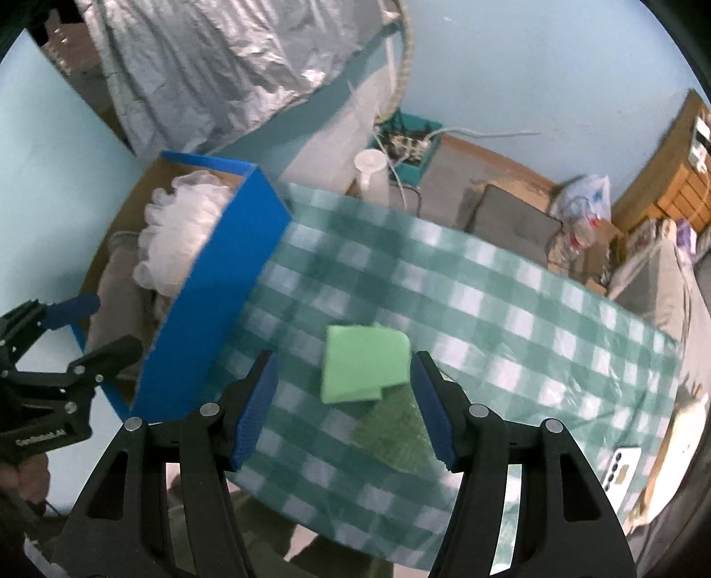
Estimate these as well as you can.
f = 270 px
| the surface at column 194, row 244 distance to camera | 251 mm |
| the surface at column 327, row 218 distance to camera | 339 mm |
| the surface at column 453, row 169 distance to camera | 1138 mm |
| the surface at column 187, row 247 distance to camera | 249 mm |
| the surface at column 425, row 67 distance to camera | 817 mm |
| the surface at column 220, row 131 distance to camera | 446 mm |
